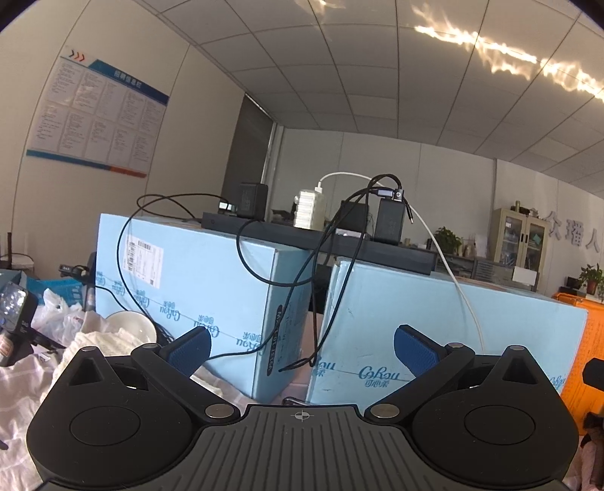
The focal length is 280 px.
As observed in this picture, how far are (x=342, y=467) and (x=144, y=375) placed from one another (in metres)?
0.068

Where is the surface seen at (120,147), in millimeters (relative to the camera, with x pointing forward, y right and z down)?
(1727, -1433, -874)

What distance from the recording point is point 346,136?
384.5 centimetres

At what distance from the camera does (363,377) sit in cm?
32.8

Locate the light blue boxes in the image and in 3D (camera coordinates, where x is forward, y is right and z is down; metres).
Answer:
[211,295], at (0.399, -0.136, 0.052)

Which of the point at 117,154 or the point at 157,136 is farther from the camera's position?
the point at 157,136

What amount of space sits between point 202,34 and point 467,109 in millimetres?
2503

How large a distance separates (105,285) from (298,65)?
7.787 feet

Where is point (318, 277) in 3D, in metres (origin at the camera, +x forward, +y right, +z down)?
(0.384, 0.019, 0.023)

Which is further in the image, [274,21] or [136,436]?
[274,21]

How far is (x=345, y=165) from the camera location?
158.95 inches

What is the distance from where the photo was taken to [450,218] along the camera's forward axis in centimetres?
354.8

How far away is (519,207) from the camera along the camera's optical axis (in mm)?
3097

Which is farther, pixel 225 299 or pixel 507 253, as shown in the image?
pixel 507 253

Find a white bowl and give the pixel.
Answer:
(130, 327)

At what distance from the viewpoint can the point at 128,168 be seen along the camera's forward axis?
1.853 m

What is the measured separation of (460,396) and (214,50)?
269.3 centimetres

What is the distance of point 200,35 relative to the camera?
5.279 ft

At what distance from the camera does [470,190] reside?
11.423ft
